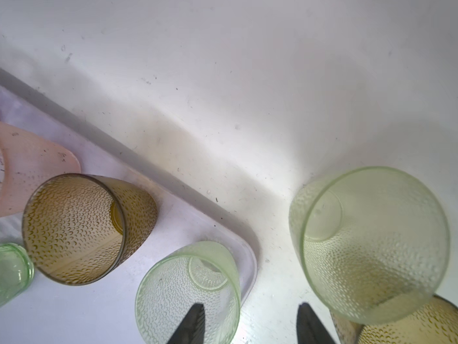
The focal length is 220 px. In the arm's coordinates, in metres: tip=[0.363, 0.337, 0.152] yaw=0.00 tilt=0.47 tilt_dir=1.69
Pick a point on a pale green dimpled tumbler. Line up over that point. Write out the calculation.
Pale green dimpled tumbler: at (196, 275)
Going straight down, the gripper lands at: (256, 240)
Error right in the picture ≈ -0.062 m
Error up in the picture ≈ -0.034 m
Picture right, in the arm's axes = (cos(yaw), sin(yaw)) = (cos(0.00), sin(0.00)) = (1.000, 0.000)
Picture up, in the arm's axes = (-sin(yaw), cos(yaw)) = (0.000, 1.000)
Move = error right · picture right + error up · picture up = -0.062 · (1.000, 0.000) + (-0.034) · (0.000, 1.000) = (-0.062, -0.034) m
Goal = tip + move = (0.363, 0.337) + (-0.062, -0.034) = (0.301, 0.303) m
Distance to move = √((-0.062)² + (-0.034)²) = 0.071 m
Lined up before the move (within 0.02 m)? 0.071 ≥ 0.02, so no
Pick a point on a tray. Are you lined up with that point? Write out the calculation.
Tray: at (62, 337)
Going straight down, the gripper lands at: (256, 240)
Error right in the picture ≈ -0.208 m
Error up in the picture ≈ -0.099 m
Picture right, in the arm's axes = (cos(yaw), sin(yaw)) = (cos(0.00), sin(0.00)) = (1.000, 0.000)
Picture up, in the arm's axes = (-sin(yaw), cos(yaw)) = (0.000, 1.000)
Move = error right · picture right + error up · picture up = -0.208 · (1.000, 0.000) + (-0.099) · (0.000, 1.000) = (-0.208, -0.099) m
Goal = tip + move = (0.363, 0.337) + (-0.208, -0.099) = (0.155, 0.238) m
Distance to move = √((-0.208)² + (-0.099)²) = 0.230 m
Lined up (within 0.02 m)? 0.230 ≥ 0.02, so no
